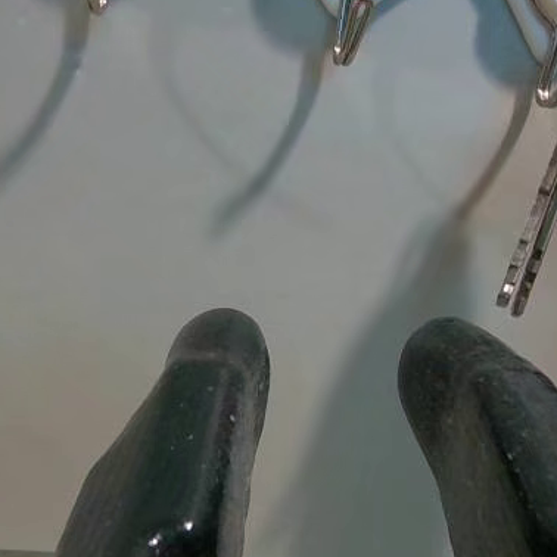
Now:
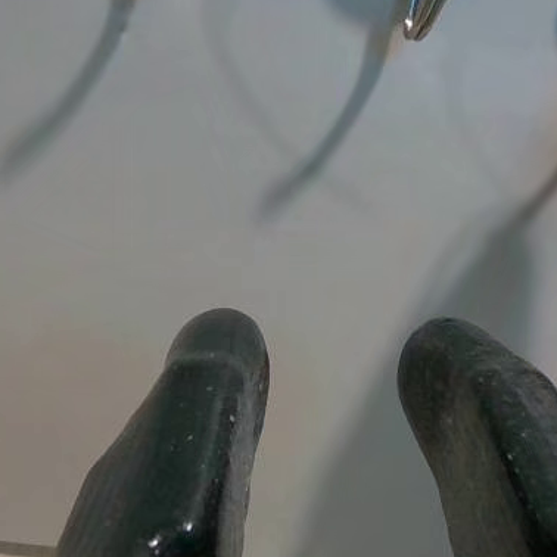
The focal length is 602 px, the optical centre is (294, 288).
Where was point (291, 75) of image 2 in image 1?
[234, 101]
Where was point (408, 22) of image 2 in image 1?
[337, 50]
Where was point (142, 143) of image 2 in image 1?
[100, 169]
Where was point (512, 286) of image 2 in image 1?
[452, 284]
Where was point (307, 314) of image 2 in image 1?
[263, 319]
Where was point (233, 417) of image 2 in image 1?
on the gripper
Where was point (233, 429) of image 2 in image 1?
on the gripper
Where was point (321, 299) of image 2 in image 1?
[276, 305]
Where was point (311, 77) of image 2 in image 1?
[253, 101]
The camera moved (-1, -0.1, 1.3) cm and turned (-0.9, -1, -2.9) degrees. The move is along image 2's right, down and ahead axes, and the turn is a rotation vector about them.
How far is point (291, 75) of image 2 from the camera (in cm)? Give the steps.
Same point in image 1: (234, 101)
Lens distortion: small
Without the rotation = (234, 101) rotated by (0.9, 1, 2.9) degrees = (254, 88)
Disparity in x = 254 - 291 = -37 px
Pixels from centre = 254 - 294 = -40 px
Depth = (focal length * move right - pixels from centre * move ahead) / disparity = (602 * (-1) - (-40) * 1.3) / (-37) = (-602 - (-52)) / (-37) = -550 / (-37) = 14.9 cm
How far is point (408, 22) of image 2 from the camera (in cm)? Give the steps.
Same point in image 1: (337, 50)
Lens distortion: small
Without the rotation = (337, 50) rotated by (0.9, 1, 2.9) degrees = (360, 41)
Disparity in x = 360 - 408 = -48 px
Pixels from centre = 360 - 294 = 66 px
Depth = (focal length * move right - pixels from centre * move ahead) / disparity = (602 * (-1) - 66 * 1.3) / (-48) = (-602 - 85.8) / (-48) = -687.8 / (-48) = 14.3 cm
